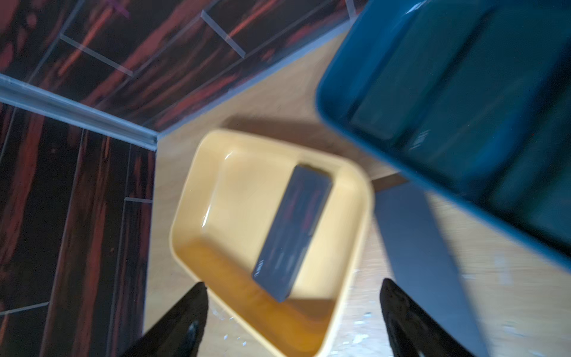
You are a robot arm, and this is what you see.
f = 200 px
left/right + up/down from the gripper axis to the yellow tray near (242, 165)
left: 106mm, then down: 82mm
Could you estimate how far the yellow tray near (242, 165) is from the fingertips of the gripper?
approximately 356mm
